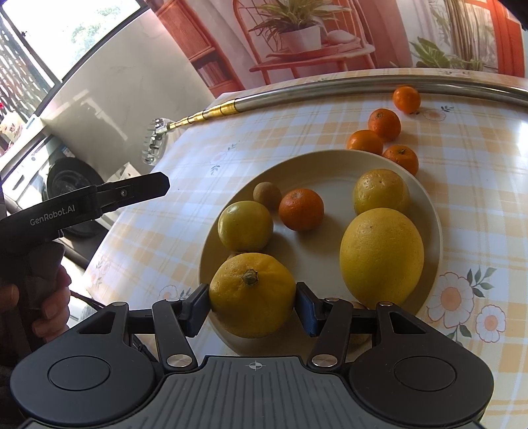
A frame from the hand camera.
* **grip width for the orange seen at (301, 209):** 1.5 in
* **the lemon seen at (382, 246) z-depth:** 4.6 in
